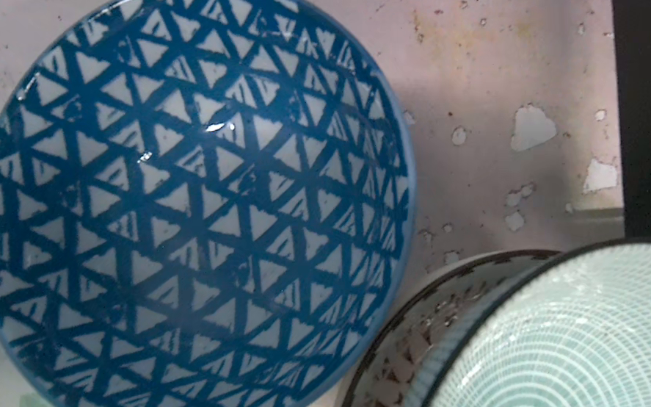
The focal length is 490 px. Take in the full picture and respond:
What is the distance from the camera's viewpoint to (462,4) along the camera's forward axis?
20.7 centimetres

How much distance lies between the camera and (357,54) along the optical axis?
132mm

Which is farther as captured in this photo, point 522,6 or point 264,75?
point 522,6

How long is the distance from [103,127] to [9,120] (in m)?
0.025

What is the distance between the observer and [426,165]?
0.664 feet

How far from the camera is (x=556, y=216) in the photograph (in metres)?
0.197

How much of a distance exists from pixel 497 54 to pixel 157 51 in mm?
132

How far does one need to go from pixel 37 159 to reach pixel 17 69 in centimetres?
8.1

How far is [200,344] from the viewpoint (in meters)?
0.164

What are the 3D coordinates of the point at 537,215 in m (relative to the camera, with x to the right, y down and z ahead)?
(0.090, 0.005, 0.198)

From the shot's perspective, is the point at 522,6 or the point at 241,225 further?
the point at 522,6

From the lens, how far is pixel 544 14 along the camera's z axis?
0.670ft

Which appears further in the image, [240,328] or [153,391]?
[240,328]

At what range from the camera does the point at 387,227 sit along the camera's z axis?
0.135 metres

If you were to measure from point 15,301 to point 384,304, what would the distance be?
3.86 inches

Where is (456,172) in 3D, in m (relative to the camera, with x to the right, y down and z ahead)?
(0.055, -0.012, 0.201)

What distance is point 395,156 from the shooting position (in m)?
0.129

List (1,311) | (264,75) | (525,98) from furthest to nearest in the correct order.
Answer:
(525,98) → (264,75) → (1,311)

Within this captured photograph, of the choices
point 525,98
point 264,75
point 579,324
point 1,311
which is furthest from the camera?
point 525,98

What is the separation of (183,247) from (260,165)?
37 millimetres

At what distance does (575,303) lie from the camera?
0.375ft

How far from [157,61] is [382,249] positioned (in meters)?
0.090

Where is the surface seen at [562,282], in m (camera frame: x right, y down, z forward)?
(0.056, 0.018, 0.109)
